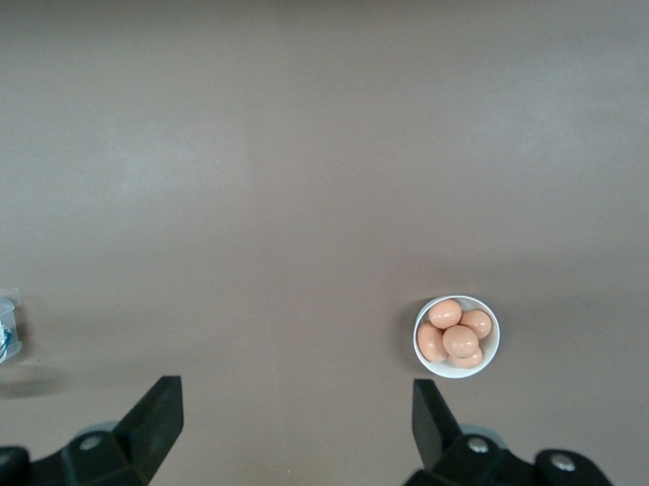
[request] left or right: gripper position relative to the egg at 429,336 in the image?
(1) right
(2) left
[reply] 2
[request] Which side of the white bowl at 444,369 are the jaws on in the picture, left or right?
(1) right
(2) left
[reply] 2
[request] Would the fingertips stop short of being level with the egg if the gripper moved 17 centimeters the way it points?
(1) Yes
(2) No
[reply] 1
